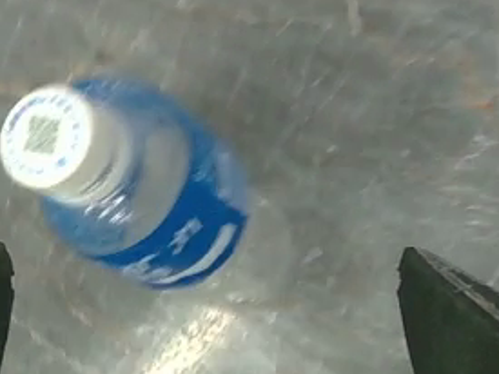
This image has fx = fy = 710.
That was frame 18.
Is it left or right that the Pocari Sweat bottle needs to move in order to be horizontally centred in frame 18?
Right.
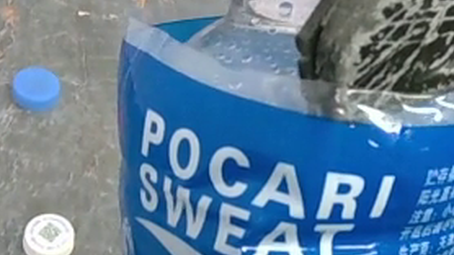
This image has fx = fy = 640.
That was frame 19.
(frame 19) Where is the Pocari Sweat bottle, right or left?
Right.
